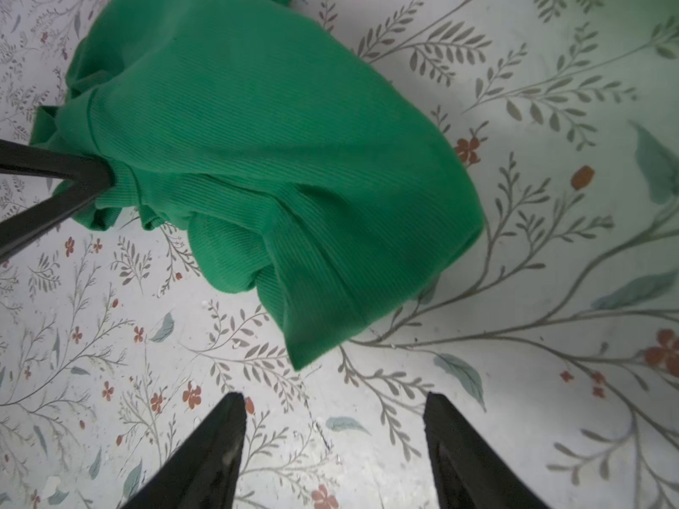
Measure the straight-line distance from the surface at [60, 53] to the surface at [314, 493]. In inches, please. Around 18.4 inches.
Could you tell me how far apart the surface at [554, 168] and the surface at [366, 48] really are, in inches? Around 4.6 inches.
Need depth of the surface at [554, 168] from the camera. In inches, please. It's 4.9 inches away.
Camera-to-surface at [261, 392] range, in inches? 6.7 inches or so.
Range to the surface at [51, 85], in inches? Around 12.0 inches.
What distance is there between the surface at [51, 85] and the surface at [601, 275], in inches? Somewhere around 19.7 inches.
